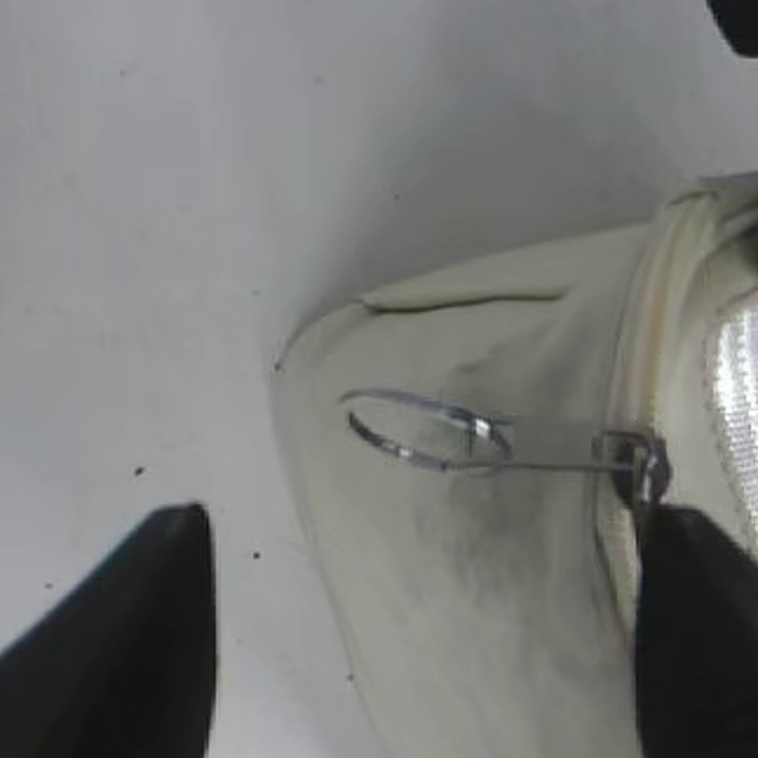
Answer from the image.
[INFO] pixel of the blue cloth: Blue cloth not found.
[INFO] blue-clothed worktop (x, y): No blue-clothed worktop in this image.
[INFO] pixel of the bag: column 425, row 538
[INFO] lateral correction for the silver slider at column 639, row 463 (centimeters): right: 3
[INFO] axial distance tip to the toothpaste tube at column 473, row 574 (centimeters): Not found.
